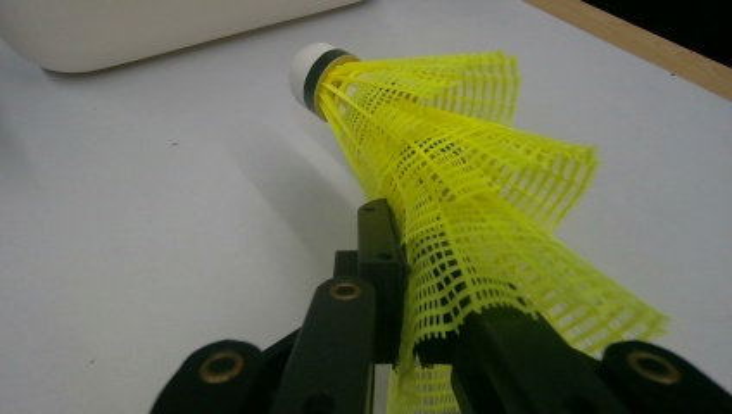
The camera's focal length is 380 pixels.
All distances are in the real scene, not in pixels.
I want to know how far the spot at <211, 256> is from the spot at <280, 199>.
0.038 m
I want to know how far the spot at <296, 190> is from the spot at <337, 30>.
0.145 m
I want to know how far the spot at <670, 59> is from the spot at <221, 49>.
0.342 m
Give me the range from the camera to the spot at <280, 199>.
0.169 m
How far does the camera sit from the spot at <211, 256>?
0.150 m
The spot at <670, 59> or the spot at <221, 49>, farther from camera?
the spot at <670, 59>
